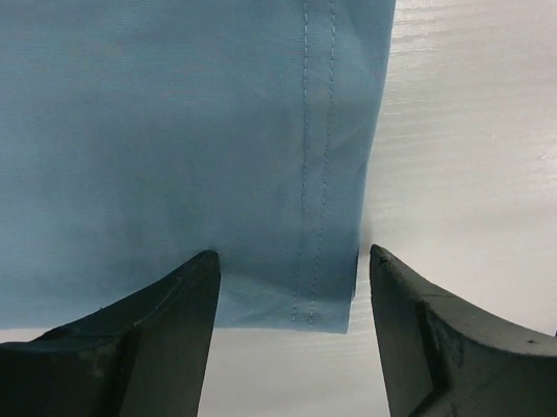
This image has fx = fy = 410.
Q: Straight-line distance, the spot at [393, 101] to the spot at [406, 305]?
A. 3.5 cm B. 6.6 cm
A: B
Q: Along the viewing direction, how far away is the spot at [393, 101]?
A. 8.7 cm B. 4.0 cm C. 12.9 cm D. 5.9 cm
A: C
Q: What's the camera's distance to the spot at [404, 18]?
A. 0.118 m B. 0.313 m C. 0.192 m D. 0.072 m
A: A
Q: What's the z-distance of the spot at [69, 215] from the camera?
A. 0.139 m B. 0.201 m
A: A
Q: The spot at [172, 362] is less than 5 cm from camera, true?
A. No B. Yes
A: A
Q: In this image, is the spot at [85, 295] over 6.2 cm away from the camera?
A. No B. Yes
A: B
